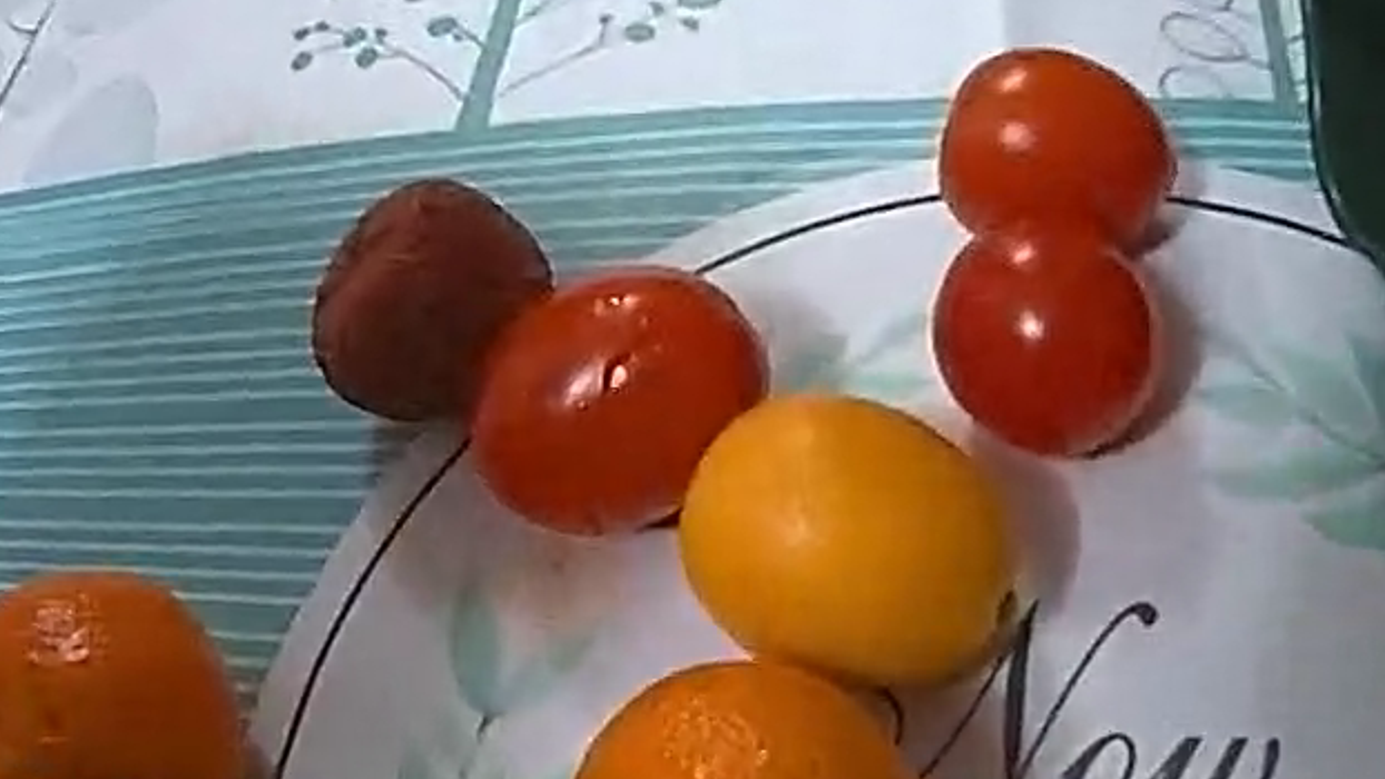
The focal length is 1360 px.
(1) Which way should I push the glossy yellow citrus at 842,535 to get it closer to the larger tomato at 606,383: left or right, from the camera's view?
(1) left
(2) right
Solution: 1
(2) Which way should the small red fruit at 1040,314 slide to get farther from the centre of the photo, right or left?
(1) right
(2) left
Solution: 1
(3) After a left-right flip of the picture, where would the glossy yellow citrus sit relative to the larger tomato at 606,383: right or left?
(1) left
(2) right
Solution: 1
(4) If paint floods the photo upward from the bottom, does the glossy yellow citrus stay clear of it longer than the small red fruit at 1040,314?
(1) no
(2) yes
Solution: 1
